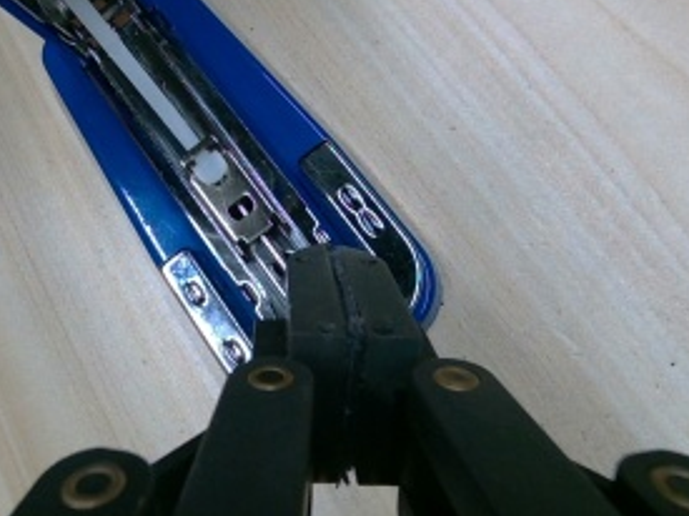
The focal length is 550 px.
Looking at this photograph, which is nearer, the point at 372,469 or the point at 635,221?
the point at 372,469

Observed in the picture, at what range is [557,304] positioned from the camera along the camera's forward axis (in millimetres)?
136

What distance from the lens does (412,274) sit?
130 millimetres

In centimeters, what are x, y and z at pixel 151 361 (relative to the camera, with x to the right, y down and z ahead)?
(-5.3, 2.8, 14.3)

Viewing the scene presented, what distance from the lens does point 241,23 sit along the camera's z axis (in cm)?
16.0

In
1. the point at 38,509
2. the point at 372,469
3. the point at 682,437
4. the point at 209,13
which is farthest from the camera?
the point at 209,13

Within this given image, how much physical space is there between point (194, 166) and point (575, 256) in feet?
0.318

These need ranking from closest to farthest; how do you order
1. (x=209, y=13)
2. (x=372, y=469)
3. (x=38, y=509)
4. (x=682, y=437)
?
(x=38, y=509)
(x=372, y=469)
(x=682, y=437)
(x=209, y=13)

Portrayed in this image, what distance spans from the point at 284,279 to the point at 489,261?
0.168 ft

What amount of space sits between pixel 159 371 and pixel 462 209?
9.0 cm

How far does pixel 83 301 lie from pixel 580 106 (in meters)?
0.143

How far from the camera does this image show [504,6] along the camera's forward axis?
152 millimetres

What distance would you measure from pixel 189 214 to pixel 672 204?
117mm

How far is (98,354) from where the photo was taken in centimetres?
14.5

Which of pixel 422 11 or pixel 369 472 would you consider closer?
pixel 369 472

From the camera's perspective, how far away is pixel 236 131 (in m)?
0.139

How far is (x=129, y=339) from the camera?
145mm

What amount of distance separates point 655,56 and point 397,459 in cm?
12.6

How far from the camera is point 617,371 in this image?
132 millimetres

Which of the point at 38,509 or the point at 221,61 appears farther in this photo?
the point at 221,61

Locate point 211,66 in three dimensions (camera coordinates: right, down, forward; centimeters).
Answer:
(-3.6, -5.2, 14.5)

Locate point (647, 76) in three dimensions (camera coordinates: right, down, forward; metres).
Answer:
(0.075, -0.045, 0.144)

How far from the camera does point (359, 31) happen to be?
0.509 feet
